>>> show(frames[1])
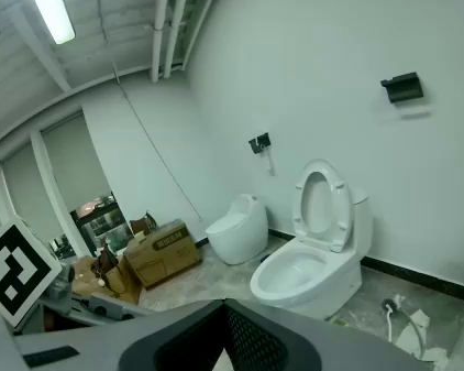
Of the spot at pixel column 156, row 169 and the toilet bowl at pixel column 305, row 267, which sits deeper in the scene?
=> That would be the spot at pixel column 156, row 169.
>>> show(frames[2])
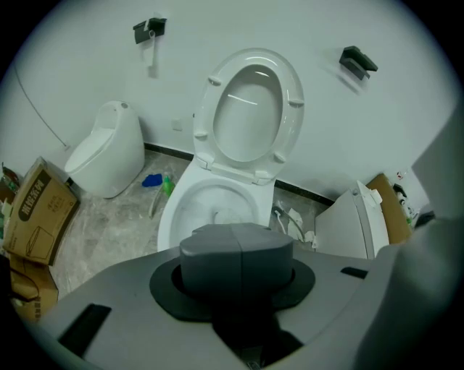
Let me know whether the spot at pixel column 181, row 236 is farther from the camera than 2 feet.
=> No
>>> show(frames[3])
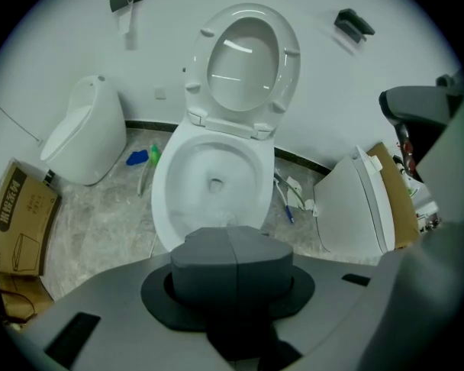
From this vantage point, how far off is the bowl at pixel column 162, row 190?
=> The bowl at pixel column 162, row 190 sits about 0.9 feet away.
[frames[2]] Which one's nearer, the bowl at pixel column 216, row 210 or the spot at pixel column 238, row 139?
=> The spot at pixel column 238, row 139 is nearer the lens.
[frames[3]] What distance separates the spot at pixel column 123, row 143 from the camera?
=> About 2.2 feet.
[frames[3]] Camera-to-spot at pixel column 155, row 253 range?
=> About 1.6 feet from the camera.
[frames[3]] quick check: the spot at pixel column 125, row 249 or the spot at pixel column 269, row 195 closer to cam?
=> The spot at pixel column 269, row 195, it seems.
